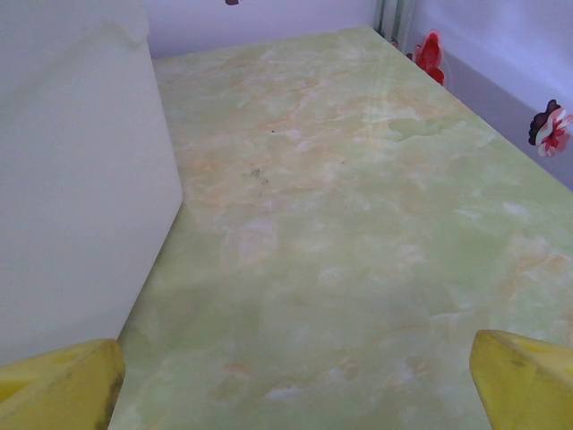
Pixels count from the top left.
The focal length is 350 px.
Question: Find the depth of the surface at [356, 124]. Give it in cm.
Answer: It's about 28.2 cm away.

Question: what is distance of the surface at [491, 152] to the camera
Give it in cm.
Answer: Somewhere near 25.2 cm.

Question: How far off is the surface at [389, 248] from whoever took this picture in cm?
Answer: I'd estimate 19.8 cm.

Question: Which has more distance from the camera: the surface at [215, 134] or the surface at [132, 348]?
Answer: The surface at [215, 134], it's more distant.

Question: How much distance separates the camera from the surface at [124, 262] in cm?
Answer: The surface at [124, 262] sits about 15.7 cm away.

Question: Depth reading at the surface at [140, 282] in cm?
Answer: It's roughly 17.6 cm from the lens.

